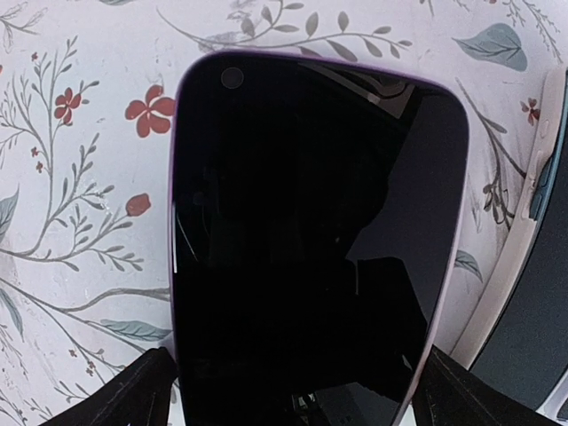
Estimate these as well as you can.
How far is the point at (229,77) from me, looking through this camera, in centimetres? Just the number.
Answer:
7.9
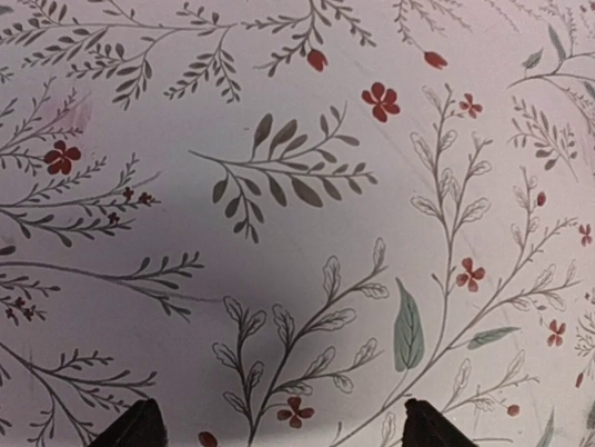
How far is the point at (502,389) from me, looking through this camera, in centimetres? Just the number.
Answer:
13.9
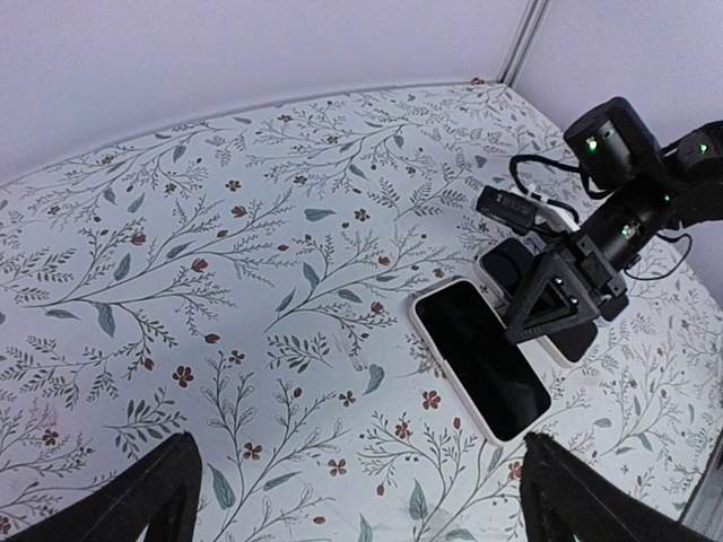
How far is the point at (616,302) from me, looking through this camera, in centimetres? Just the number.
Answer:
37.5
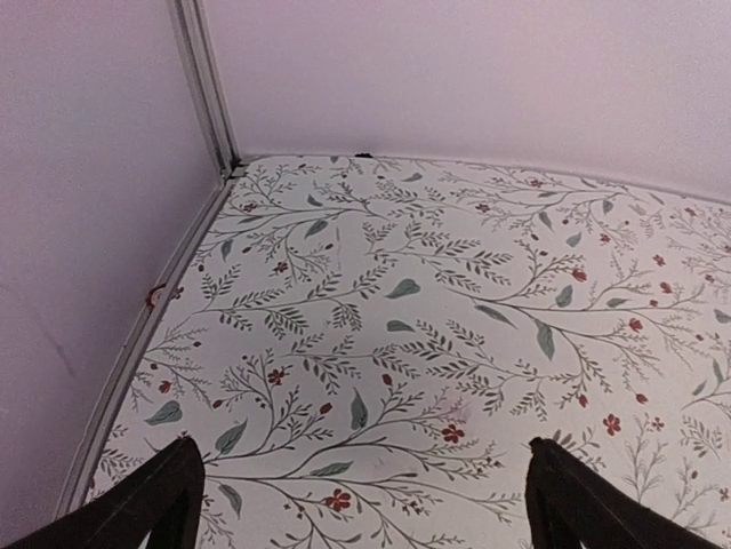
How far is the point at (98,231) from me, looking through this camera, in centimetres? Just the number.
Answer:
32.0
